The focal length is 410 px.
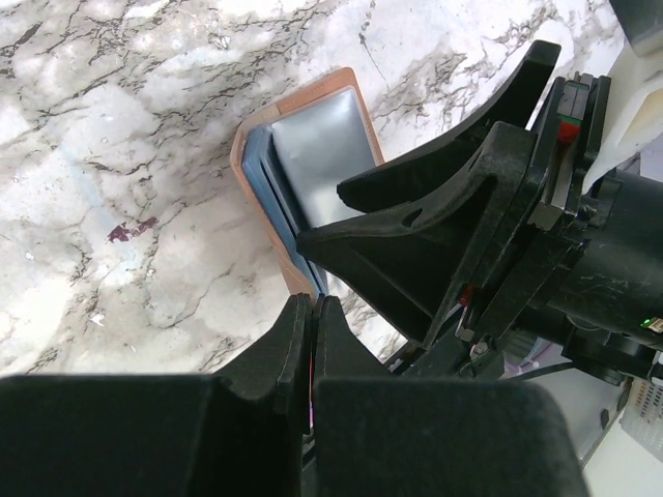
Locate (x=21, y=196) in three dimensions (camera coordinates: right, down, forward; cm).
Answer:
(-14.2, -2.6, 18.1)

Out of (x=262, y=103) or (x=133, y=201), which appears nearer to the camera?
(x=133, y=201)

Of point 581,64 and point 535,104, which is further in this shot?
point 581,64

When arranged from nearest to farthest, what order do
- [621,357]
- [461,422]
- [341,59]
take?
[461,422]
[341,59]
[621,357]

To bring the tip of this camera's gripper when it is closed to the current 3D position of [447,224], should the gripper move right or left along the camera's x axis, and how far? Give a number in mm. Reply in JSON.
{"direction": "right", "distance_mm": 45}

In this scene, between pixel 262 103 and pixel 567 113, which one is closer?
pixel 567 113

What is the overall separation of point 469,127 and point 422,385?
0.157m

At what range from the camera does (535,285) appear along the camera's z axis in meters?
0.134

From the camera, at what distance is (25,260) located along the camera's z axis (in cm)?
18.8

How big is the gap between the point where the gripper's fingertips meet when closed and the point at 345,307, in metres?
0.170

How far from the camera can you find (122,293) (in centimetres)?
21.7

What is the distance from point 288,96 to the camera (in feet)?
0.808

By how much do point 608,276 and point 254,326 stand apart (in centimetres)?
20.5

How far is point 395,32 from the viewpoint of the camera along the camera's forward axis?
0.283 metres

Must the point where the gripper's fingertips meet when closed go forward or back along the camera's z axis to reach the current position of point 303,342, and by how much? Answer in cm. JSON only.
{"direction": "back", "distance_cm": 5.3}

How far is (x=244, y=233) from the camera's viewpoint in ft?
0.825

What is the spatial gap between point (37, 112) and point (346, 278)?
0.516 feet

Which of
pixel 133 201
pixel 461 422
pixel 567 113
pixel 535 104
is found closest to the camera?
pixel 461 422

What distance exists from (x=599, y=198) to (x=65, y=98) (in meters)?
0.221

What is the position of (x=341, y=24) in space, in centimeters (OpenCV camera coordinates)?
(0.4, -14.6, 25.6)

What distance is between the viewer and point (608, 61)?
1.562 ft

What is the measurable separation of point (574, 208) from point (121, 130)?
19.8 cm

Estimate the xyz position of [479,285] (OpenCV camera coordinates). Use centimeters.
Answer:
(4.9, 1.1, 13.7)

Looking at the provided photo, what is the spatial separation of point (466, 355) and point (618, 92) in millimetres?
369

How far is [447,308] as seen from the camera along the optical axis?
154 millimetres

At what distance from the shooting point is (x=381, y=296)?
0.191 meters

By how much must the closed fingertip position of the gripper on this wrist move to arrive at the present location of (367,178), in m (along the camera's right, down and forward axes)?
(0.024, -0.058, 0.064)
